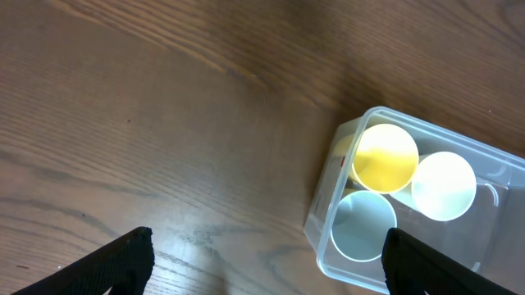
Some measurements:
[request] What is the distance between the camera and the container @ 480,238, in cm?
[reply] 40.1
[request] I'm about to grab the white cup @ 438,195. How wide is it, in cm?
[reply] 7.3
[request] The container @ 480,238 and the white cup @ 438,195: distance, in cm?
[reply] 19.7
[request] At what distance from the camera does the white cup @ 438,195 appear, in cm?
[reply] 29.0
